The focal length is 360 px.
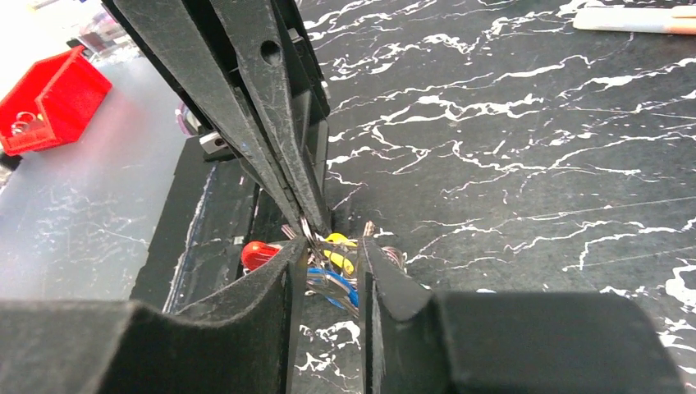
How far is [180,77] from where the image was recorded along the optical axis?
141 millimetres

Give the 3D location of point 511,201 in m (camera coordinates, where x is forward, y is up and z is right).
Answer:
(0.279, -0.001, 0.128)

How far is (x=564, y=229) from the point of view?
25.4 cm

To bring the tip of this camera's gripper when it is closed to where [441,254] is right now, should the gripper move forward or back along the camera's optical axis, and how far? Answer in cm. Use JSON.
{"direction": "forward", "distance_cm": 12.4}

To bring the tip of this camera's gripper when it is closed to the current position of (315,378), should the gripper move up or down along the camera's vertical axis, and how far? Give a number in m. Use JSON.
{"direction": "down", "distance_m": 0.109}

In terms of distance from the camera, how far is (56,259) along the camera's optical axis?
0.43m

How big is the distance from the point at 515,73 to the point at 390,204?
18.8cm

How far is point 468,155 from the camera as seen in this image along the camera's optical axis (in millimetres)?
316

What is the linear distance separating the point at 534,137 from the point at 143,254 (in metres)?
0.40

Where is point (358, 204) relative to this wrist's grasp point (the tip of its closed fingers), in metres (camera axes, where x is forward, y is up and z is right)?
(0.176, 0.014, 0.017)

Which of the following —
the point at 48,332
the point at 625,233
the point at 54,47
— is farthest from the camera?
the point at 54,47

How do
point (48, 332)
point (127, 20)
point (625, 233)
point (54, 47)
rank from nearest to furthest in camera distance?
point (48, 332) → point (127, 20) → point (625, 233) → point (54, 47)

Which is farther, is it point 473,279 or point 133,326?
point 473,279

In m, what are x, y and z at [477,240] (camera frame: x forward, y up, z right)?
(0.270, -0.030, 0.098)

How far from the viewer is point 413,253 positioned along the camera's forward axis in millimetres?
282

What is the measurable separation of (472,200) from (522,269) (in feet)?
0.22

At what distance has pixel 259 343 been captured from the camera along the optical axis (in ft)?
0.23

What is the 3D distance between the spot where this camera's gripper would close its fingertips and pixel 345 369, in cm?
14.2

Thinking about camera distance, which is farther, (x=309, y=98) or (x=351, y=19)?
(x=351, y=19)

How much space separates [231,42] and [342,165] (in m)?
0.22

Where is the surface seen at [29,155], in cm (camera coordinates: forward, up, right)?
(62.1, 8.0, -56.4)

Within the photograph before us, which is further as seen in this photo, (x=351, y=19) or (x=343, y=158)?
(x=351, y=19)

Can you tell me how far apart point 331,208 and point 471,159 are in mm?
133

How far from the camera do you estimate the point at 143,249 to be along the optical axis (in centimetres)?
38.5

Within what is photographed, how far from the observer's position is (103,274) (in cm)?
38.4

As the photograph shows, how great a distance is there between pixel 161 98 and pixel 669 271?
64.9cm

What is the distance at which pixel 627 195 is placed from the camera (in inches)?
9.93
